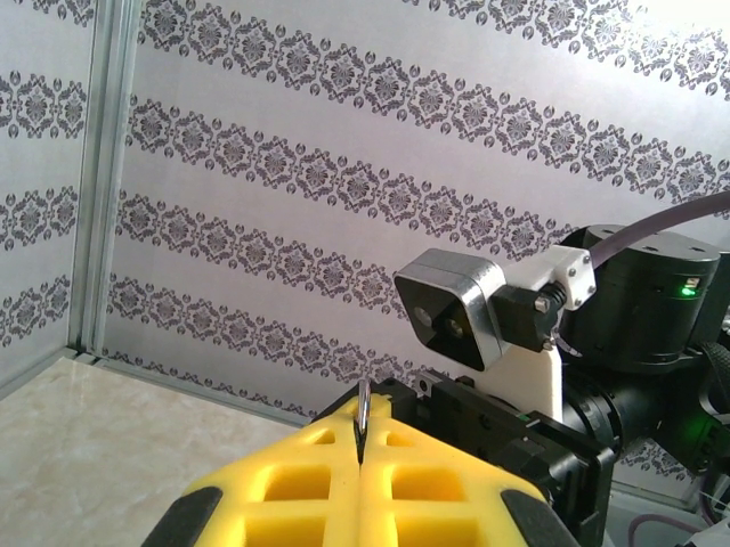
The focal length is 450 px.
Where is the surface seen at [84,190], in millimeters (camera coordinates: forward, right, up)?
(627, -384, 122)

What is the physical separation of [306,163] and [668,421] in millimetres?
504

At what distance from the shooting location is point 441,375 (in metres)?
0.22

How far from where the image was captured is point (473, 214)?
0.62 m

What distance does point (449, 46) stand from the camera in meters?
0.56

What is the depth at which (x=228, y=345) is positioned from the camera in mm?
712

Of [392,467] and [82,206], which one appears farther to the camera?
[82,206]

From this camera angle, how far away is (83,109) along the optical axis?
0.59m

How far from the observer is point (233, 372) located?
725 millimetres

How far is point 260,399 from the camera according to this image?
736 millimetres

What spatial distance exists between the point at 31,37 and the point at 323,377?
1.852ft

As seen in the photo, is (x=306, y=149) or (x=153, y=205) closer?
(x=306, y=149)

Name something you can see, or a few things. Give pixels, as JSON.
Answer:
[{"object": "keyring", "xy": [363, 402]}]

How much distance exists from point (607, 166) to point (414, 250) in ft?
0.90

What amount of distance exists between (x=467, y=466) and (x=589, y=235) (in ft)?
0.59

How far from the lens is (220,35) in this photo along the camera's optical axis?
0.58m

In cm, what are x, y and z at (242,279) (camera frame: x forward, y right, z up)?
(67.7, -17.3, -0.4)

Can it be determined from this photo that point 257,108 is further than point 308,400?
No
